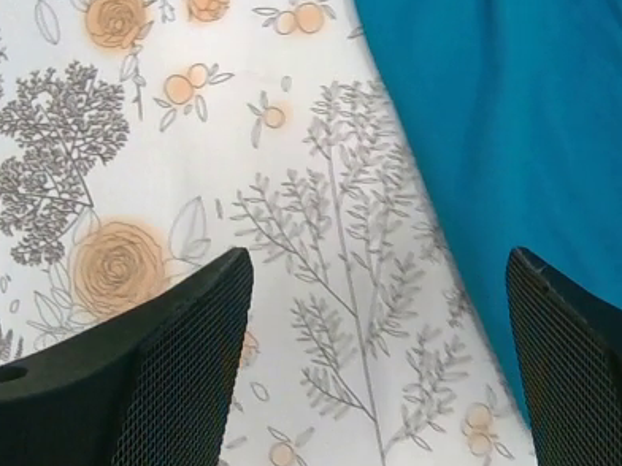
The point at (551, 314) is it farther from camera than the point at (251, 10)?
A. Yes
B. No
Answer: B.
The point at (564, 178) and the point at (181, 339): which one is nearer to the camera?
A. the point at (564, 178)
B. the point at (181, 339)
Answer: B.
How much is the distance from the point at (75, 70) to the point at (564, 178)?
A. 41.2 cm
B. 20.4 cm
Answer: B.
